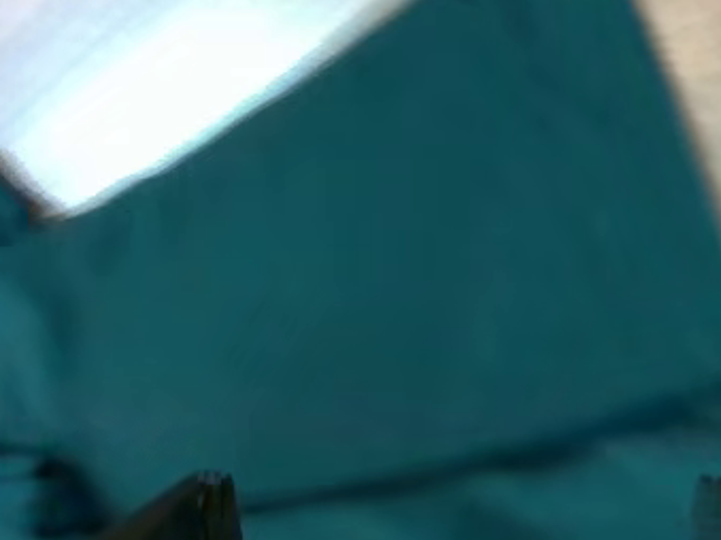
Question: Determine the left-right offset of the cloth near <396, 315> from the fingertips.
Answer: For the cloth near <396, 315>: 2.9 centimetres left.

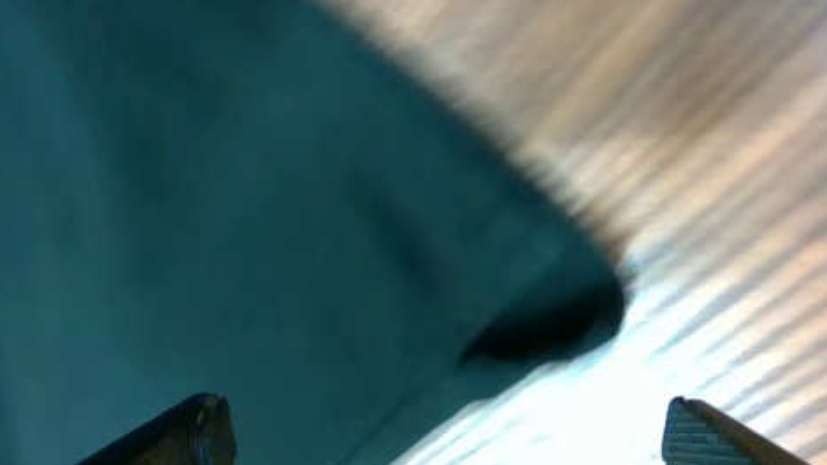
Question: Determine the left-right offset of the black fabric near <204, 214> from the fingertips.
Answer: For the black fabric near <204, 214>: 6.6 centimetres left.

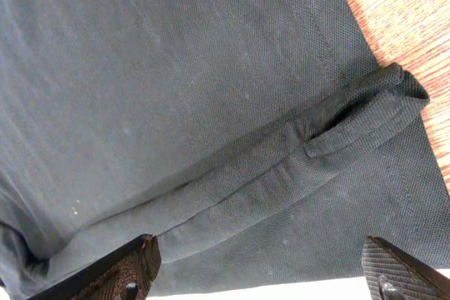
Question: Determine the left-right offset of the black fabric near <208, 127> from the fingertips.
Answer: For the black fabric near <208, 127>: 3.2 centimetres left.

